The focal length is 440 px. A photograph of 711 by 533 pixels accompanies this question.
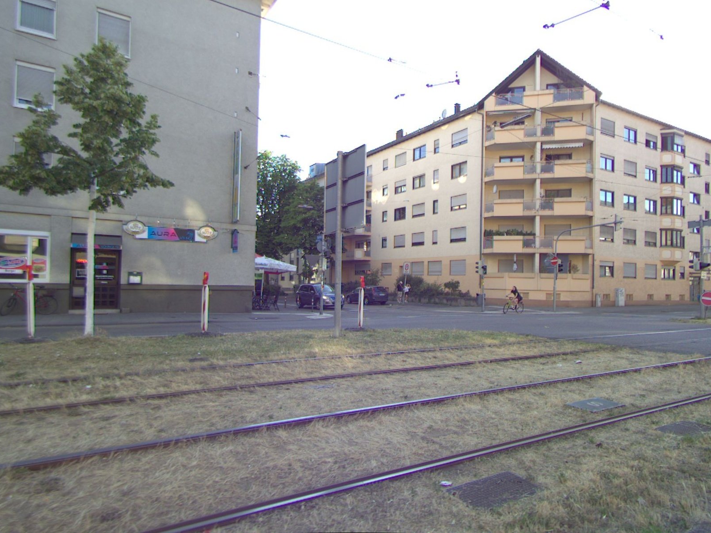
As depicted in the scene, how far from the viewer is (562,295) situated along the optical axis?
32958 mm

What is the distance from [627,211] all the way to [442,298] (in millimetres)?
17904

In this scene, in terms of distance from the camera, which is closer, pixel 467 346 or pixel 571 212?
pixel 467 346

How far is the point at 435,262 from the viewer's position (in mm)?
40880

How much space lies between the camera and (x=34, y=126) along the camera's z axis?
6.94 meters

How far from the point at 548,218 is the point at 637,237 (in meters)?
9.28

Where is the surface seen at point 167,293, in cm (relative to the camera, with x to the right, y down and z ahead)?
(-808, 110, 1879)

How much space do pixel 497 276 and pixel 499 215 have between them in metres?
5.21

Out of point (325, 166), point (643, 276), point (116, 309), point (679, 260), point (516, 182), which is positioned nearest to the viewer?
point (325, 166)

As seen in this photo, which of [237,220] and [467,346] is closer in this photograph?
[467,346]

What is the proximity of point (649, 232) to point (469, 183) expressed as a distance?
17.0m

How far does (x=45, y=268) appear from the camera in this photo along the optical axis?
54.4 feet

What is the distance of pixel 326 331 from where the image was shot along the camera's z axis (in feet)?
34.1

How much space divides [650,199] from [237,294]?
125 ft

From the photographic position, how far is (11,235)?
63.3 feet

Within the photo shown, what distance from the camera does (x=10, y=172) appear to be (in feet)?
23.4

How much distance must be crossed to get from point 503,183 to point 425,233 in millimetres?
8839

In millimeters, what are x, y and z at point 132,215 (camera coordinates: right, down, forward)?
(-9139, -1999, 18000)

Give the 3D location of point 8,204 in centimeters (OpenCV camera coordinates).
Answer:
(-1265, -215, 1601)

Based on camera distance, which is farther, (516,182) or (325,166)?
(516,182)

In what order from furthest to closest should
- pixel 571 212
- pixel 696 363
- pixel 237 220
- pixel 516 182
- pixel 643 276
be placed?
pixel 643 276
pixel 516 182
pixel 571 212
pixel 237 220
pixel 696 363

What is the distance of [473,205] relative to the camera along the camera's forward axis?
36953 mm

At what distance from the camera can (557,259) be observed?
3333 centimetres
